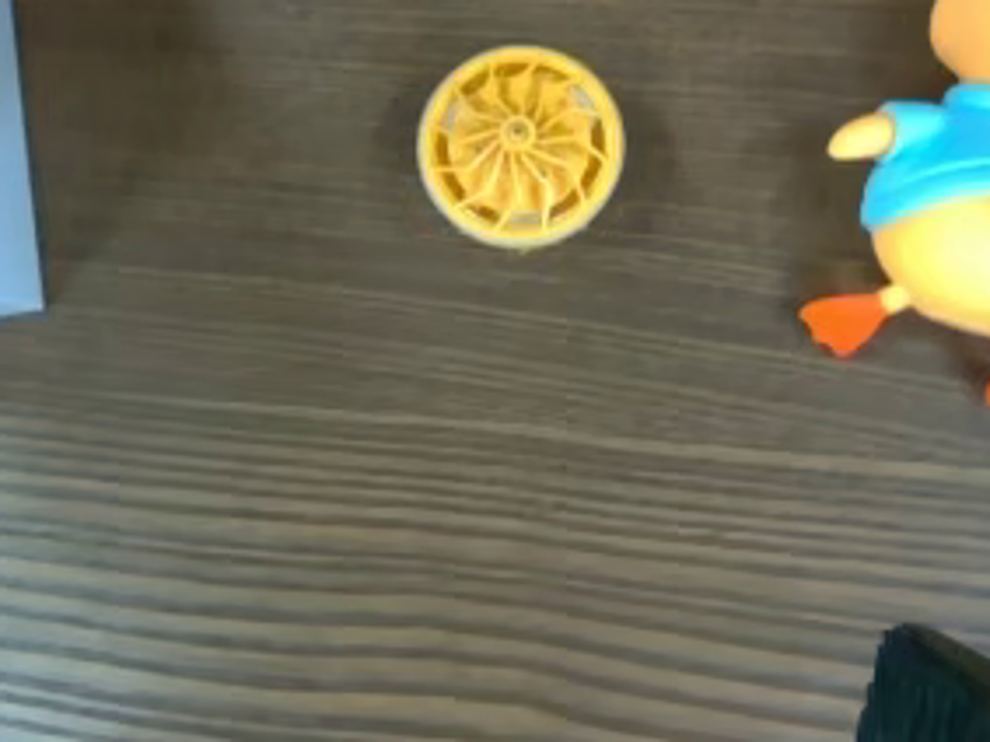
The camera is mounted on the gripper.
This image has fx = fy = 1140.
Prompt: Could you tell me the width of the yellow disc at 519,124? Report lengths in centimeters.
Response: 5.0 centimeters

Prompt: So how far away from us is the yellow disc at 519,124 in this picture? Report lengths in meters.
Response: 0.286 meters

